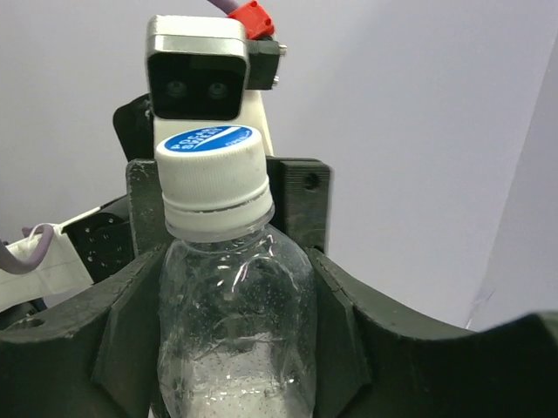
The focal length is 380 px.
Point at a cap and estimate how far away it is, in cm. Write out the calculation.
Location: (213, 174)
Edge pixels: (162, 192), (267, 175)
Size in the image = √((267 - 162)² + (192 - 175)²) = 106 px
Physical size ≈ 2.8 cm
Distance = focal length × physical size / size in the image = 380 × 2.8 / 106 = 10.0 cm
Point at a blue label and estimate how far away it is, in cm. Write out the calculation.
Location: (213, 138)
Edge pixels: (165, 145), (252, 132)
Size in the image = √((252 - 165)² + (145 - 132)²) = 88 px
Physical size ≈ 2.3 cm
Distance = focal length × physical size / size in the image = 380 × 2.3 / 88 = 9.9 cm
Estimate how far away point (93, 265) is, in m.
0.289
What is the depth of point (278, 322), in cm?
10.6
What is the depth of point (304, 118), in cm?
63.2
